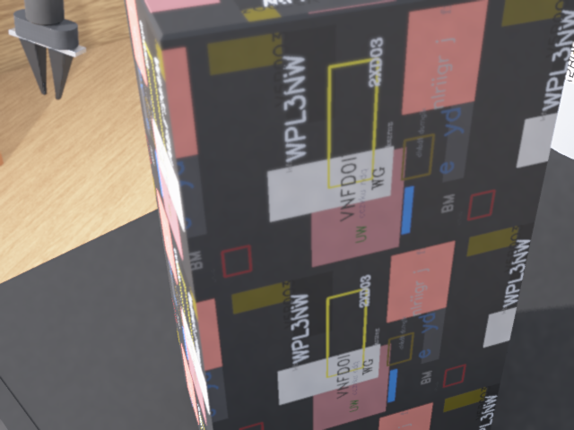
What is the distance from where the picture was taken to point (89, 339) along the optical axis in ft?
0.968

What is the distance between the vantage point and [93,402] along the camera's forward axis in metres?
0.270

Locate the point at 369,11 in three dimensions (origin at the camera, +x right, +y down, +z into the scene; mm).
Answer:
(16, -40, 147)

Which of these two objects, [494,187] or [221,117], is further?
[494,187]

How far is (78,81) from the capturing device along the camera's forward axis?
3.415 m

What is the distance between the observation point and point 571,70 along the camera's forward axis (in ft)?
1.219

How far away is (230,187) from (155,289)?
0.551ft

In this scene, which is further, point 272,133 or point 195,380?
point 195,380

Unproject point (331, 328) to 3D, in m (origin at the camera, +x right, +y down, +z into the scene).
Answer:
(0.012, 0.030, 0.196)

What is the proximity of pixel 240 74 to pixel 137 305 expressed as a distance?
0.185 metres

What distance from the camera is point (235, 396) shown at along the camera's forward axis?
0.653ft

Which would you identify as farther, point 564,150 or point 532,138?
point 564,150

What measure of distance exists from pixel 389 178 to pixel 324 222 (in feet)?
0.060

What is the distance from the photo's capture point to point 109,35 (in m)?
3.726

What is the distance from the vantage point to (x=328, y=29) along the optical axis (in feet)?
0.480

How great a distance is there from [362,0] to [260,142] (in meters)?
0.035

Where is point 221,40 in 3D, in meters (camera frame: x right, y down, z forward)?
(-0.012, -0.033, 0.141)

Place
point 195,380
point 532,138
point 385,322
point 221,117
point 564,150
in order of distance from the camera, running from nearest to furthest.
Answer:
1. point 221,117
2. point 532,138
3. point 385,322
4. point 195,380
5. point 564,150

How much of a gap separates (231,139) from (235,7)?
0.026m

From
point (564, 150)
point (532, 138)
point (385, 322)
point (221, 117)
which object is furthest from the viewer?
point (564, 150)

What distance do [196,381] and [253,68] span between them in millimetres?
111

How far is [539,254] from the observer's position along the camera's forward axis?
12.98 inches

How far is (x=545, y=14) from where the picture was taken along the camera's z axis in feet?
0.528
